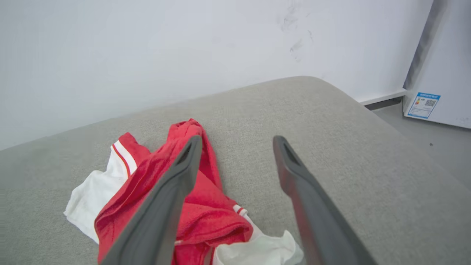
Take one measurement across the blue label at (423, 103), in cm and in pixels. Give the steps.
Real span ≈ 11.0 cm
Edge pixels: (416, 117), (430, 93)
Span in pixels = sqrt((430 - 416)^2 + (117 - 93)^2) = 28 px
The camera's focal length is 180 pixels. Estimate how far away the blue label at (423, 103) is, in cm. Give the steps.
Depth = focal length * real span / span in pixels = 180 * 11.0 / 28 = 70.7 cm
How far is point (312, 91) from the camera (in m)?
0.40
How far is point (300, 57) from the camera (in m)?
0.63
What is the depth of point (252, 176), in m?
0.24
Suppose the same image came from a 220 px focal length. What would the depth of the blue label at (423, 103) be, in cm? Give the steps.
Depth = focal length * real span / span in pixels = 220 * 11.0 / 28 = 86.4 cm
